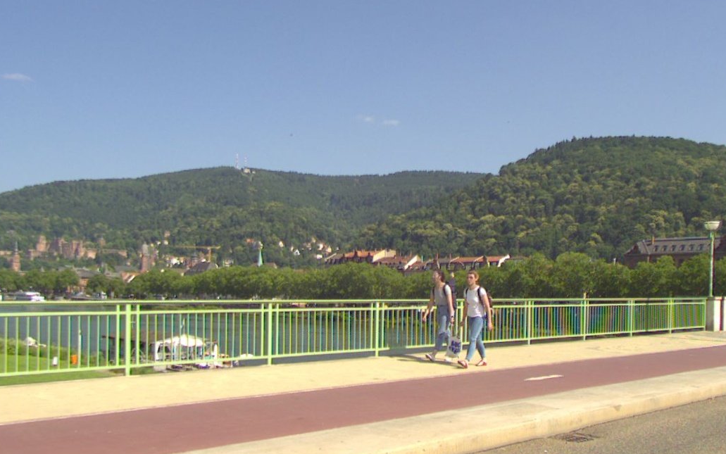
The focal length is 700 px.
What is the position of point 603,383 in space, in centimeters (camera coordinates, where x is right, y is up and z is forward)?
(342, -215, 990)

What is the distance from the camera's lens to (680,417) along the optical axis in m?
8.42

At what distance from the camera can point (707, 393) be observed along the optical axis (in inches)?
399

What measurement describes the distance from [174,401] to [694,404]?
22.6 ft

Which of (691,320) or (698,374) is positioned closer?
(698,374)

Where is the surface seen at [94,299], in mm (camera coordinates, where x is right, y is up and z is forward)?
(-3694, -955, 9438)

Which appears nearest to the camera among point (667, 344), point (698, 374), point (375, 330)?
point (698, 374)

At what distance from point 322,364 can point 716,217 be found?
17.1 metres

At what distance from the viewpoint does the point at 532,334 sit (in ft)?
53.5

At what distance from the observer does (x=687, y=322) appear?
2182 centimetres

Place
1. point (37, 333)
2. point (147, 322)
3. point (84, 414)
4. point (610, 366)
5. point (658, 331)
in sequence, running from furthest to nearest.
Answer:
point (658, 331), point (610, 366), point (147, 322), point (37, 333), point (84, 414)

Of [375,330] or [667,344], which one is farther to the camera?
[667,344]

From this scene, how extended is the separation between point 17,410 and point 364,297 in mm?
6781

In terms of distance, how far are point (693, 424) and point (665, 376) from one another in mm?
3023

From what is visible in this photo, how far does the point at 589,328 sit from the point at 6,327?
14.0 m

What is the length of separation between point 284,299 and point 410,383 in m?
3.04

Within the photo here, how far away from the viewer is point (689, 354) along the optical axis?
14440 millimetres

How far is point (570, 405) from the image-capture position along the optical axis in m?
8.04

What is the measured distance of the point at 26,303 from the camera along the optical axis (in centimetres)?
887

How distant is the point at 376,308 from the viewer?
1301 cm

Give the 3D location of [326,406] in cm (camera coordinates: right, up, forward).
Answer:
(-41, -192, 761)

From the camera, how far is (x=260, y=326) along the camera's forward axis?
1125 centimetres

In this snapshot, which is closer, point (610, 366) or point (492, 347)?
point (610, 366)
